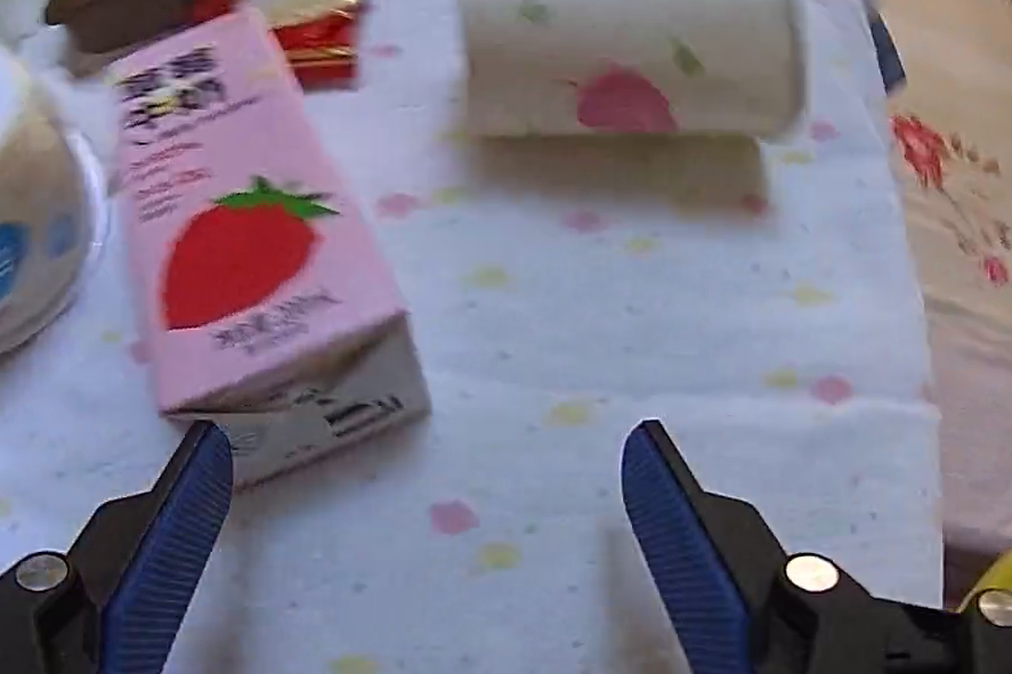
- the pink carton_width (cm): 4.8
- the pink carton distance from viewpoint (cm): 12.3
